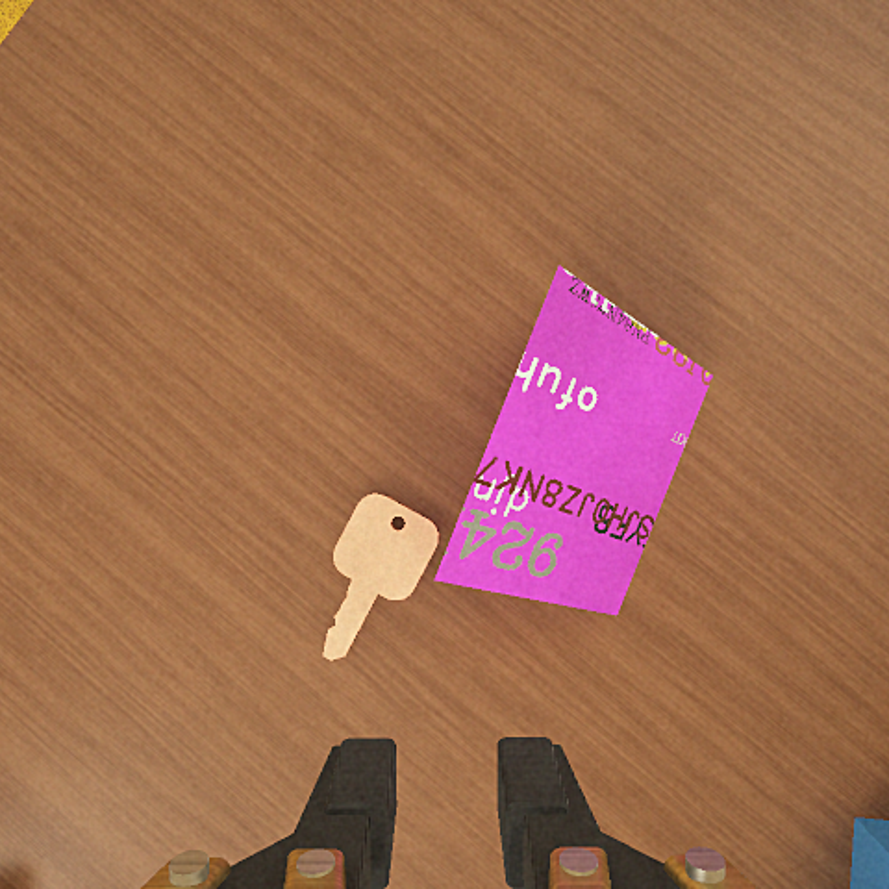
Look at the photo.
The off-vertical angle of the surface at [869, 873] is 0 deg.
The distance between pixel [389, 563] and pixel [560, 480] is 6 centimeters.
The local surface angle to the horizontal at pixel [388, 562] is 0 deg.
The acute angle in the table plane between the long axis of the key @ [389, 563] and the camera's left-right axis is 62 deg.
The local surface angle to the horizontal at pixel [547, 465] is 48 deg.
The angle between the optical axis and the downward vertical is 5 deg.
